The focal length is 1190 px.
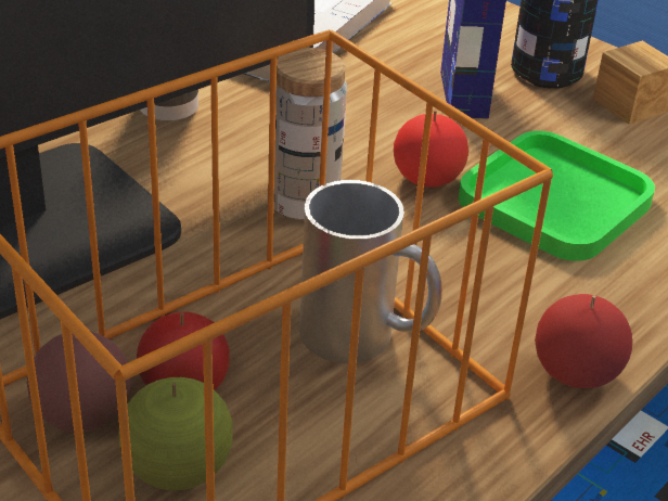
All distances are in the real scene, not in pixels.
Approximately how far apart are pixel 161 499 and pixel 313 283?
214 mm

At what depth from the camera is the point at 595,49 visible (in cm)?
126.2

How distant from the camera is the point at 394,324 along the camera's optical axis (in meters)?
0.855

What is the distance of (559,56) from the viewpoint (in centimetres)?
116.3

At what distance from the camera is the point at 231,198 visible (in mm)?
1015

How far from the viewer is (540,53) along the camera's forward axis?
45.86 inches

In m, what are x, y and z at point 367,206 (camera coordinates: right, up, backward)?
(0.024, 0.032, -0.853)

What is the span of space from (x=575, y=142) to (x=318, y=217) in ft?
1.105

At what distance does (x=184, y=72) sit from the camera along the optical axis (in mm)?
980

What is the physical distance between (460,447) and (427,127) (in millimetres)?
217

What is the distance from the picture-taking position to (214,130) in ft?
2.711

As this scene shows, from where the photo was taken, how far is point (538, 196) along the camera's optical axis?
3.394ft

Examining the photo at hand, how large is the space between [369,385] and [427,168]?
23.8 centimetres

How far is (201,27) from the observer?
96.7cm

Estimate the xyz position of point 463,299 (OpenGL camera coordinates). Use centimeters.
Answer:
(9.1, -3.5, -83.7)

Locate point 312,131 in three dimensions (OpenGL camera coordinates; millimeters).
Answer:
(-17, 93, -935)

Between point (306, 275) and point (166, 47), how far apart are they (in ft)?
0.801
